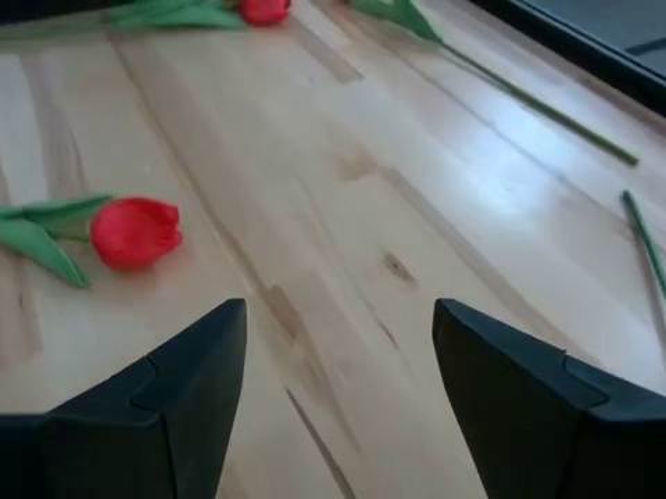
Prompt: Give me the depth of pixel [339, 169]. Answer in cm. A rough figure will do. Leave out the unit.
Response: 30

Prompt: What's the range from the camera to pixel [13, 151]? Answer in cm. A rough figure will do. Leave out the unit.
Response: 28

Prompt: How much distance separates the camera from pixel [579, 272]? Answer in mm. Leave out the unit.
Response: 258

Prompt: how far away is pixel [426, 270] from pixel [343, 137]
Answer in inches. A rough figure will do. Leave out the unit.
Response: 5

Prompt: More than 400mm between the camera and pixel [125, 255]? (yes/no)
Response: no

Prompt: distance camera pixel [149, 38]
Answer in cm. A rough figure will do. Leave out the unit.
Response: 39

